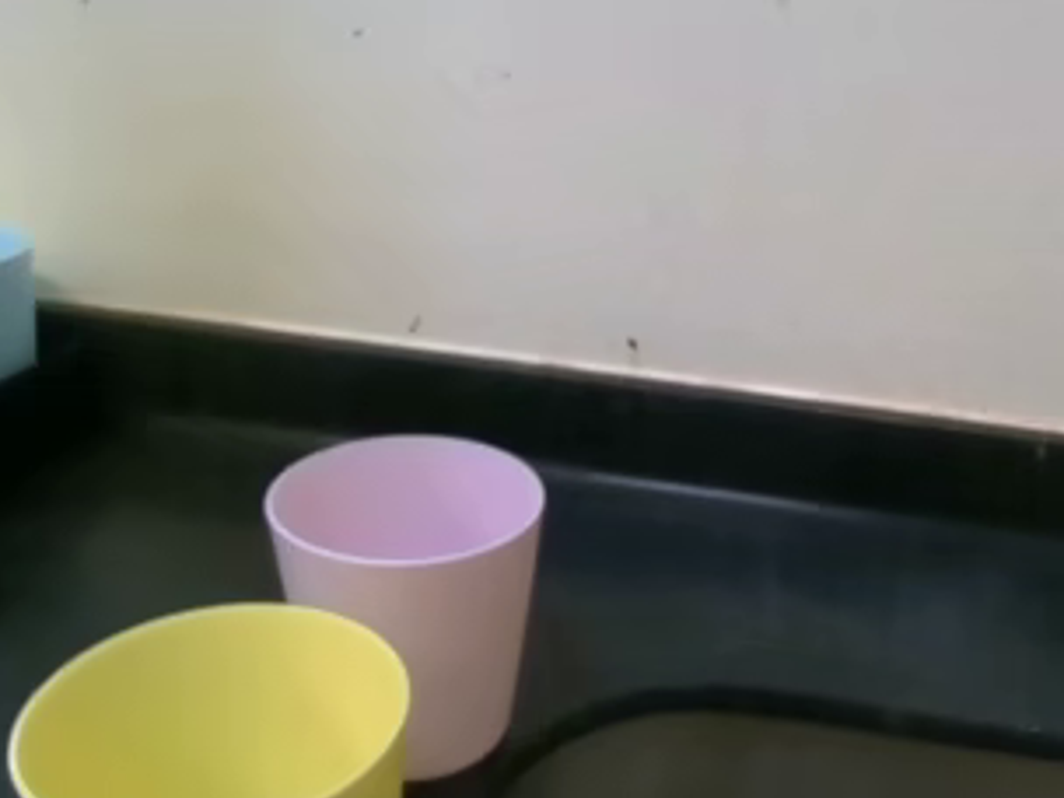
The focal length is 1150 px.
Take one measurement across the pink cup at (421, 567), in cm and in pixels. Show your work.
Real size ≈ 10.1 cm
Opposite edges: (386, 435), (472, 760)
Size in the image = √((472 - 386)² + (760 - 435)²) = 336 px
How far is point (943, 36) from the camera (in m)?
0.428
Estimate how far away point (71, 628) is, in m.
0.392
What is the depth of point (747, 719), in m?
0.380
